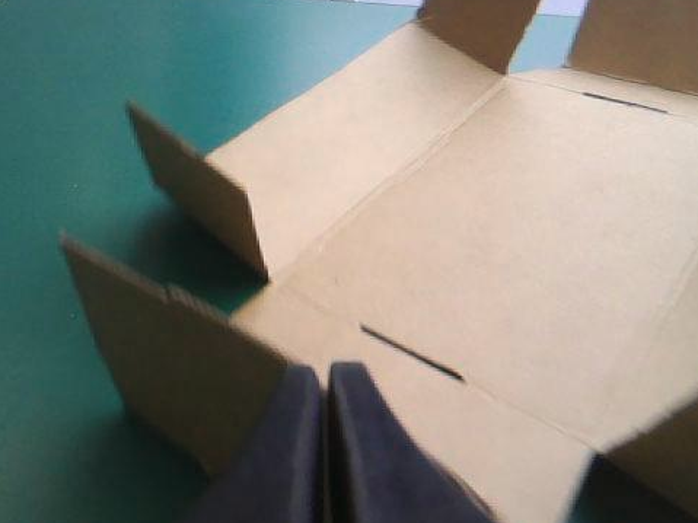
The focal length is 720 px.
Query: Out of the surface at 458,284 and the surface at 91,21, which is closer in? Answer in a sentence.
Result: Depth-wise, of the surface at 458,284 and the surface at 91,21, the nearer is the surface at 458,284.
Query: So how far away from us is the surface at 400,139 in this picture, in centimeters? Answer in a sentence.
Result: The distance between the lens and the surface at 400,139 is 48.6 centimeters.
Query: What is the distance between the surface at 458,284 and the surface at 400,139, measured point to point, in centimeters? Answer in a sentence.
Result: The actual distance between the surface at 458,284 and the surface at 400,139 is close to 12.8 centimeters.
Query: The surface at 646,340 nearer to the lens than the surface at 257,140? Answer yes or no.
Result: yes
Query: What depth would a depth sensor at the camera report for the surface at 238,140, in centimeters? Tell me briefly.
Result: The surface at 238,140 sits 42.4 centimeters from the camera.
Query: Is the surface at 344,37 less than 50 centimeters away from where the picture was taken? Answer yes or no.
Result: no
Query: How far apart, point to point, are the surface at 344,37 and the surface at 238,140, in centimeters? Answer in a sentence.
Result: The direct distance between the surface at 344,37 and the surface at 238,140 works out to 28.9 centimeters.
